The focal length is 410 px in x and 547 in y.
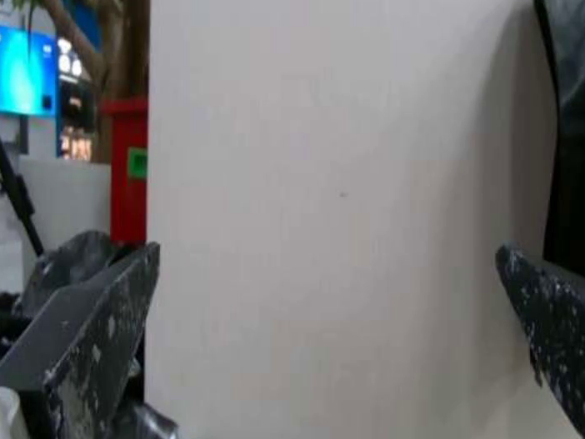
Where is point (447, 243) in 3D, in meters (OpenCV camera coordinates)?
(0.182, 0.022, 0.478)

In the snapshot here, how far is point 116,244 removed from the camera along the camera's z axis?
0.665 metres

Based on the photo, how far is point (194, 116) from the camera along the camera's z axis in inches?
21.58

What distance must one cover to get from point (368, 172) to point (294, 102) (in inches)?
4.49

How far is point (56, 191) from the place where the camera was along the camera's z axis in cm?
85.5

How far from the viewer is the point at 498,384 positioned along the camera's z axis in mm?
472

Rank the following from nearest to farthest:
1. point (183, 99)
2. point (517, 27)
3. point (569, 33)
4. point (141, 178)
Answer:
point (569, 33) → point (517, 27) → point (183, 99) → point (141, 178)

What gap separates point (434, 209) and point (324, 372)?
0.207 metres

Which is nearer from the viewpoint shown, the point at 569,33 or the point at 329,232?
the point at 569,33

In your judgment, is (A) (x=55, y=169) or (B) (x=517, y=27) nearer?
(B) (x=517, y=27)

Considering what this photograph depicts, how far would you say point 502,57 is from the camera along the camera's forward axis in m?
0.453

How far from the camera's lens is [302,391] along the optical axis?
53.0 cm

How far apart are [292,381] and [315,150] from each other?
0.751 ft

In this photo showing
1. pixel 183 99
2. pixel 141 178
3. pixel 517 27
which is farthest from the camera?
pixel 141 178

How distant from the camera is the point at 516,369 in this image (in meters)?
0.467

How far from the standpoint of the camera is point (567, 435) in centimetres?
45.7

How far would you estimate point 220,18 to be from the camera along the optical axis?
1.751ft

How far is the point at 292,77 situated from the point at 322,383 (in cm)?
29.6

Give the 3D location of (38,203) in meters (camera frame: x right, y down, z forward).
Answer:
(-0.541, -0.025, 0.856)

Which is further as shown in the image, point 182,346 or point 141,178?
point 141,178

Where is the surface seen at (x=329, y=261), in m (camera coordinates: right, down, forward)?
(0.047, 0.040, 0.512)

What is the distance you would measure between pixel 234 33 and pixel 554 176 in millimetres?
383

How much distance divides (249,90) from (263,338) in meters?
0.245
